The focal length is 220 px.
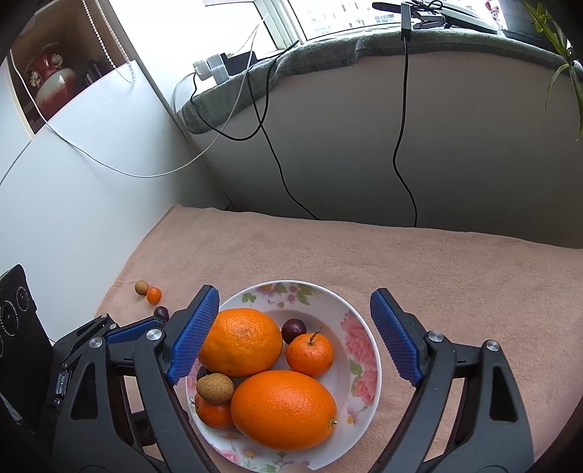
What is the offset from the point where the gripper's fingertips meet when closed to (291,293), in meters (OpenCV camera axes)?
(-0.002, 0.021, 0.070)

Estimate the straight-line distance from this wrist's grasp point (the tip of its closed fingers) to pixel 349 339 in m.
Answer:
0.069

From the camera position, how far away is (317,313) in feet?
0.597

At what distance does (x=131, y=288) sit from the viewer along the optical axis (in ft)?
1.177

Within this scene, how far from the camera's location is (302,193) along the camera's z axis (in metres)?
0.460

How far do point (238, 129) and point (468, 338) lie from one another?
0.470 meters

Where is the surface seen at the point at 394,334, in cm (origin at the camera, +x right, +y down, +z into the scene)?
(4.2, 4.4, 8.0)

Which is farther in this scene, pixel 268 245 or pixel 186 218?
pixel 186 218

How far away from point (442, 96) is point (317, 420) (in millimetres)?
343

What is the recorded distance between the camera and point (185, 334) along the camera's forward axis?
7.3cm

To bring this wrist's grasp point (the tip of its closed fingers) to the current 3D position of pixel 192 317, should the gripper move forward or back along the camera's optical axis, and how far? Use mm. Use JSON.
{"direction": "back", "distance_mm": 47}

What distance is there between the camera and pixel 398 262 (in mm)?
203

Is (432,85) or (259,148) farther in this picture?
(259,148)

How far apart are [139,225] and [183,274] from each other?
0.777ft

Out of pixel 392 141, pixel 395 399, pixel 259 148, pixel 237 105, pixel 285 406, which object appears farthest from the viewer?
pixel 259 148

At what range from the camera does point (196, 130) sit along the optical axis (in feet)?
1.487

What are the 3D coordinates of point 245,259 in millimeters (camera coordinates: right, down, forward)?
(-62, 39, 290)

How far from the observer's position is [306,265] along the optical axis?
0.246m

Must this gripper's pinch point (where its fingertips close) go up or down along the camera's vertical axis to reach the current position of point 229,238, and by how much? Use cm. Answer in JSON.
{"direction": "up", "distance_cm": 2.3}

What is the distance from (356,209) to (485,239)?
270 millimetres

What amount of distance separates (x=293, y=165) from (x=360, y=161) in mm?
131

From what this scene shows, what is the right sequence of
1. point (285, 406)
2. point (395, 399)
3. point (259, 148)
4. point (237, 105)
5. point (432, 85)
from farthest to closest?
point (259, 148) > point (237, 105) > point (432, 85) > point (395, 399) > point (285, 406)

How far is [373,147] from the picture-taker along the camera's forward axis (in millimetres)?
304

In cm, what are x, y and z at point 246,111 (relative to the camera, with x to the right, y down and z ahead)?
(-8.4, -21.3, 36.0)

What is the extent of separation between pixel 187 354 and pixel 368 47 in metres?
0.328

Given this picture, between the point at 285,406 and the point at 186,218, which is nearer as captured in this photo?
the point at 285,406

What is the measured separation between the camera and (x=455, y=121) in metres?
0.210
